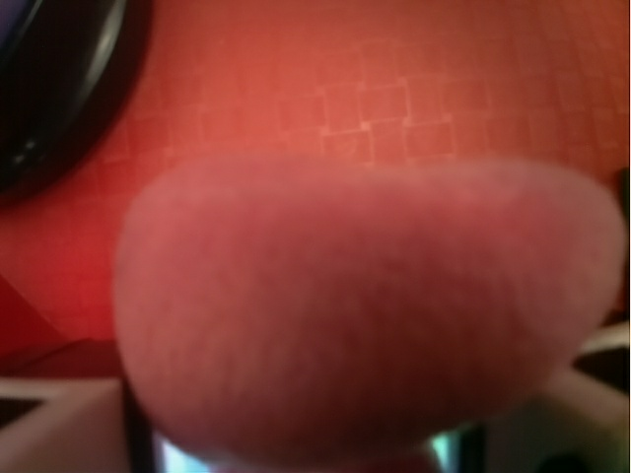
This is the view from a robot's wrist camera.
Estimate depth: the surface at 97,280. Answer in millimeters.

Approximately 71 millimetres.

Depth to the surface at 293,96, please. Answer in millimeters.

Depth: 71 millimetres.

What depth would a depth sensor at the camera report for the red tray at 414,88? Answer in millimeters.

That's 71 millimetres.

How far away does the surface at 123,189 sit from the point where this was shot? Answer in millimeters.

70 millimetres from the camera.

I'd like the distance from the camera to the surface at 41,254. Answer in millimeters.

That's 70 millimetres.

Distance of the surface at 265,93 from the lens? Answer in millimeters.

The depth is 71 millimetres.

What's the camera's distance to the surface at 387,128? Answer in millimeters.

Estimated at 71 millimetres.

